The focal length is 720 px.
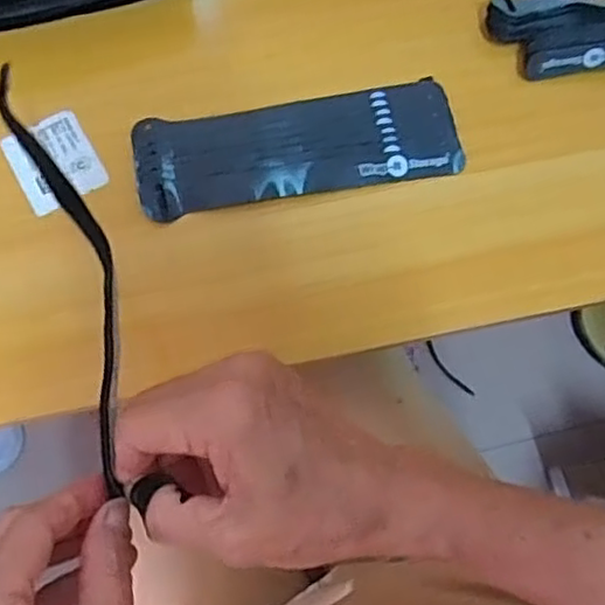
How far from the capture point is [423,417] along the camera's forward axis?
502 millimetres

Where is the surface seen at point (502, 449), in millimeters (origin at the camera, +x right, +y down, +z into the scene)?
(246, 180, 911)

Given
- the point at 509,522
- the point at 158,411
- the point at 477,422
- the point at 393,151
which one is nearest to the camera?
the point at 158,411

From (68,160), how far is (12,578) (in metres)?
0.275

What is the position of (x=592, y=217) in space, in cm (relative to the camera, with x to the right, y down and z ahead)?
(17.9, -5.3, 45.1)

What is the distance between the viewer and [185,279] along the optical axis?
16.42 inches

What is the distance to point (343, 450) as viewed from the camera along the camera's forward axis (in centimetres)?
26.6

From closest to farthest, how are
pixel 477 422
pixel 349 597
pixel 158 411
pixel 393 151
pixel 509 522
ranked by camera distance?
pixel 158 411
pixel 509 522
pixel 349 597
pixel 393 151
pixel 477 422

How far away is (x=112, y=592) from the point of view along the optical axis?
251mm

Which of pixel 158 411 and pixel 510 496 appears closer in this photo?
pixel 158 411

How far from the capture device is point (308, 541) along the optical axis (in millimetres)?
255

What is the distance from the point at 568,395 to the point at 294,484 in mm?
765

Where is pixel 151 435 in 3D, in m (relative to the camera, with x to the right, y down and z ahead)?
(-0.054, 0.047, 0.257)

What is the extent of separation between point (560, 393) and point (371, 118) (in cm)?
60.5

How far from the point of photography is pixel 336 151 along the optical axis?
17.50 inches

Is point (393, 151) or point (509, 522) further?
point (393, 151)

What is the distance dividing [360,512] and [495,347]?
2.348 feet

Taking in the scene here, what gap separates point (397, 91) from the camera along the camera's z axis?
18.04 inches

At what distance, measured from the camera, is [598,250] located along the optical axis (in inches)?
17.49

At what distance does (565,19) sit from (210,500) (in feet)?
1.245

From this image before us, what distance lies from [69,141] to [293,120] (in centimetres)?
14.2

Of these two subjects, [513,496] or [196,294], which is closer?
[513,496]

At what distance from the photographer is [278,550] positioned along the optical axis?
0.255 meters
